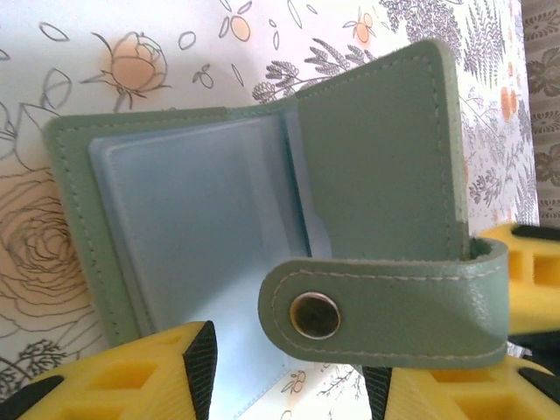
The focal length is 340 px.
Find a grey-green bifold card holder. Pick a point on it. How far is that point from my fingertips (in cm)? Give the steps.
Where the fingertips would meet: at (289, 335), depth ≈ 9.4 cm
Grey-green bifold card holder: at (324, 192), depth ≈ 11.9 cm
Ahead = object depth - fingertip depth = 11.9 - 9.4 = 2.5 cm
Right of the fingertips ≈ 1.2 cm
Down from the fingertips ≈ -4.0 cm
Straight-line distance = √(ahead² + right² + down²) = √(2.5² + 1.2² + (-4.0)²) = 4.9 cm
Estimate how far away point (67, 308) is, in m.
0.089
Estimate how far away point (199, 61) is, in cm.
11.8
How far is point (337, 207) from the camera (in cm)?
11.5
